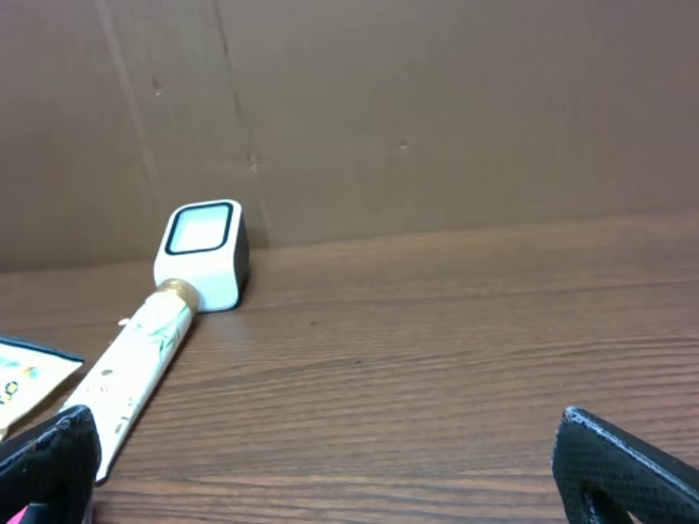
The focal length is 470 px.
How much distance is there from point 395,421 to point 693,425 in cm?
18.8

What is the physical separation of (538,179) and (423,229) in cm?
15.3

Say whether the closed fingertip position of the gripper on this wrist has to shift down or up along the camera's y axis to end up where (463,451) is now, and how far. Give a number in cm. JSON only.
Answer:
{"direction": "down", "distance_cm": 8.9}

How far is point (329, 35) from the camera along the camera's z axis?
540 millimetres

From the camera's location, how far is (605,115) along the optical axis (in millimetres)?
558

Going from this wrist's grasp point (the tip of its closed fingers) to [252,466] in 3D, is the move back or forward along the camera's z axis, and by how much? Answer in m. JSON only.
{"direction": "forward", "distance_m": 0.225}

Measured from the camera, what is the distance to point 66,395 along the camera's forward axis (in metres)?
0.412

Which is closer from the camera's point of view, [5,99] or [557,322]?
[557,322]

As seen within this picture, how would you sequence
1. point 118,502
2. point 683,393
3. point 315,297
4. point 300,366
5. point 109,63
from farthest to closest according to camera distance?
point 109,63, point 315,297, point 300,366, point 683,393, point 118,502

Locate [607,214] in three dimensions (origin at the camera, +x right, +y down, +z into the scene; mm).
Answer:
(324, -60, 610)

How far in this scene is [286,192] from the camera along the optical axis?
0.627m

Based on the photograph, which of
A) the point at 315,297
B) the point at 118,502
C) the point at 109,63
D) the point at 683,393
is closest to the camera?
the point at 118,502

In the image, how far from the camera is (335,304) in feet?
1.629

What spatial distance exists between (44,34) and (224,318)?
1.388ft

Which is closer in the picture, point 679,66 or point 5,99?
point 679,66

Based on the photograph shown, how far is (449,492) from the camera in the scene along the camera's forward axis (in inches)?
11.26

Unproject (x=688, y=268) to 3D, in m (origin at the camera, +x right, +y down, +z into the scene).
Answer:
(0.329, 0.006, 0.475)

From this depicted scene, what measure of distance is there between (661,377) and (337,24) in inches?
18.31

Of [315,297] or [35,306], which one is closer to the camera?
[315,297]

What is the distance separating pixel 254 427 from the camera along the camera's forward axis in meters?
0.352

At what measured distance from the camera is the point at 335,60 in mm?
551

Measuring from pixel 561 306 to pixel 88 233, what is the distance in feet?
2.068

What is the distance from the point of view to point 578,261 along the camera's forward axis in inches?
20.33

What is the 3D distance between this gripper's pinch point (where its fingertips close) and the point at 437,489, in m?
0.228

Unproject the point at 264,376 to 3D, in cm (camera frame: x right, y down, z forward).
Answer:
(-7.4, 9.9, 40.5)

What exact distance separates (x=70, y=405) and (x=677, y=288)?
0.536m

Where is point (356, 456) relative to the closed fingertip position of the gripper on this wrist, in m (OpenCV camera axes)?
(0.010, 0.096, 0.223)
